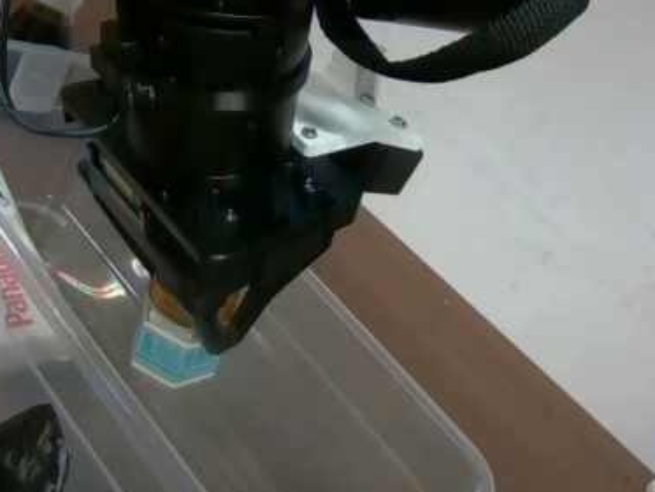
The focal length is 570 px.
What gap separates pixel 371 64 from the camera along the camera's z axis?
0.571 ft

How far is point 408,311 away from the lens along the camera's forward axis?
1.807 feet

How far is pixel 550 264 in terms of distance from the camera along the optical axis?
60.0 centimetres

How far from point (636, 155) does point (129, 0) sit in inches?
20.90

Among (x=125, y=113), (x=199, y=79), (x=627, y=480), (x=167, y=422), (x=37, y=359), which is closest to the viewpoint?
(x=199, y=79)

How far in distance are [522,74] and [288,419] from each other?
0.443 m

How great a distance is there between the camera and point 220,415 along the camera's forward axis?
0.320 meters

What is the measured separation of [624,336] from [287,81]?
0.536 metres

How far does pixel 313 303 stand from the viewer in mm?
288

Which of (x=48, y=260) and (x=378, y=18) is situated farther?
(x=48, y=260)

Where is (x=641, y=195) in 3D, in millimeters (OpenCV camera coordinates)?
(309, -49, 549)

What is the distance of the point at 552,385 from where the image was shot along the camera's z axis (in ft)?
1.996

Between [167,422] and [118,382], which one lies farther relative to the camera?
[167,422]

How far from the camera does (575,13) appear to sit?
147 millimetres

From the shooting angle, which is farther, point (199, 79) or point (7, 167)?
point (7, 167)

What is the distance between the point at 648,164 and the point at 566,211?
0.291 ft

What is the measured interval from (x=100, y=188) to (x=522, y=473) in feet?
1.295

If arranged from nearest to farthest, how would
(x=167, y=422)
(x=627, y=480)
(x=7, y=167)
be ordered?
(x=167, y=422)
(x=7, y=167)
(x=627, y=480)

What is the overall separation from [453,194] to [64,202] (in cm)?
41.0

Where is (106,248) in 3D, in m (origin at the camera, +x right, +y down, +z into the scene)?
(-0.140, 0.001, 0.365)

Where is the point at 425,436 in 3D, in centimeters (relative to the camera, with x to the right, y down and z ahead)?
(4.5, 8.6, 25.9)

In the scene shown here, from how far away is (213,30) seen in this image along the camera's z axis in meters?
0.147

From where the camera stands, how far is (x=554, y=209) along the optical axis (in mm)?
589
